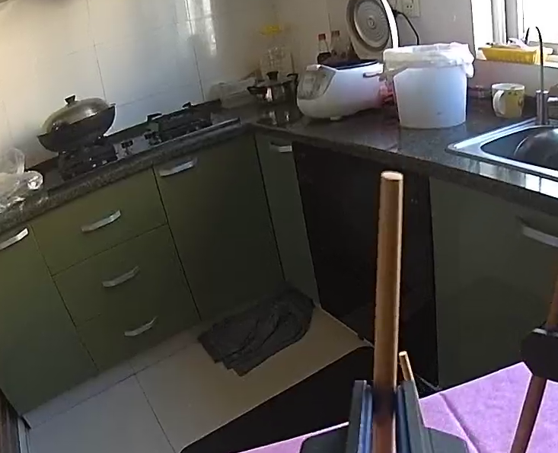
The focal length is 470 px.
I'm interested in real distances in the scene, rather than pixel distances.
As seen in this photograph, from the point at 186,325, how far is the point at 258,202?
56.5 centimetres

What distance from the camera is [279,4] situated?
6.955 ft

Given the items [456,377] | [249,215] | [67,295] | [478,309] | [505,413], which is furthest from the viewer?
[249,215]

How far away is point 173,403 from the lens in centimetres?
160.1

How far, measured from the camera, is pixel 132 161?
5.122 ft

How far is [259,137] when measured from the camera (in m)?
1.709

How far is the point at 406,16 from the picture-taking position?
1.575 metres

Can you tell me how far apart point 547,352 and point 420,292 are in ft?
3.587

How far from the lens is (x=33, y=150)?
182.5 cm

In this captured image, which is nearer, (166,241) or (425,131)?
(425,131)

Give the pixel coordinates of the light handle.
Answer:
(387, 271)

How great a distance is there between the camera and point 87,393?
1703 mm

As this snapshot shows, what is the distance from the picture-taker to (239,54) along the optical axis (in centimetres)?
217.6

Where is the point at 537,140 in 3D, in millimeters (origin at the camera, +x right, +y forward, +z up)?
(567, 924, 209)

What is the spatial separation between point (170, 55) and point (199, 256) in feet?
3.114

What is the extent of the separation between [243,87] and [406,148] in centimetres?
117.5

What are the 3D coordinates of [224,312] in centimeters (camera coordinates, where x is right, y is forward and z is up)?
(-23.0, 191.8, -34.9)

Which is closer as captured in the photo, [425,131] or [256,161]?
[425,131]
